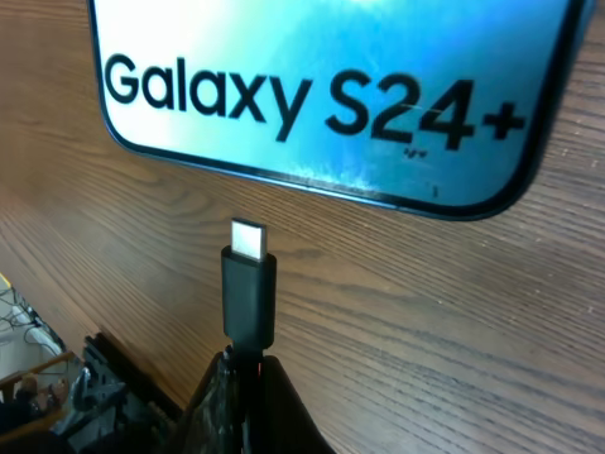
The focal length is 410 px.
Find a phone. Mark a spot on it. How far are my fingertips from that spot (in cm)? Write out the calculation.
Where the fingertips would meet: pixel (255, 375), depth ≈ 9.5 cm
Phone: pixel (370, 100), depth ≈ 5.4 cm
Forward = object depth - fingertip depth = 5.4 - 9.5 = -4.1 cm
Right of the fingertips ≈ 1.5 cm
Down from the fingertips ≈ -5.1 cm
Straight-line distance = sqrt(forward^2 + right^2 + down^2) = sqrt((-4.1)^2 + 1.5^2 + (-5.1)^2) = 6.7 cm
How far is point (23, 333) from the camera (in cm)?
287.0
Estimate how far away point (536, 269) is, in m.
0.21
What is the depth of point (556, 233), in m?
0.20
